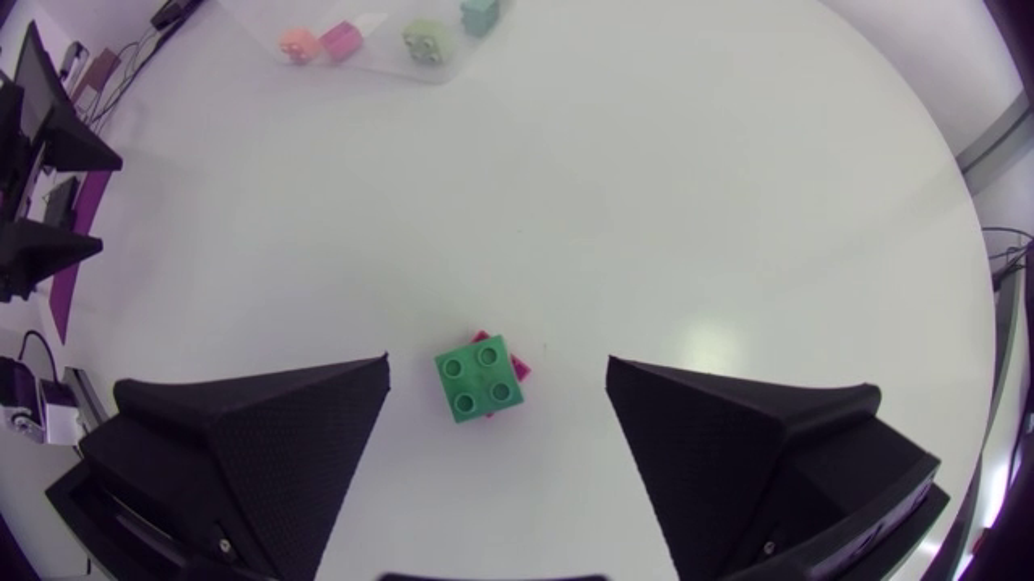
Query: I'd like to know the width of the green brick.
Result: Around 1.3 inches, I'd say.
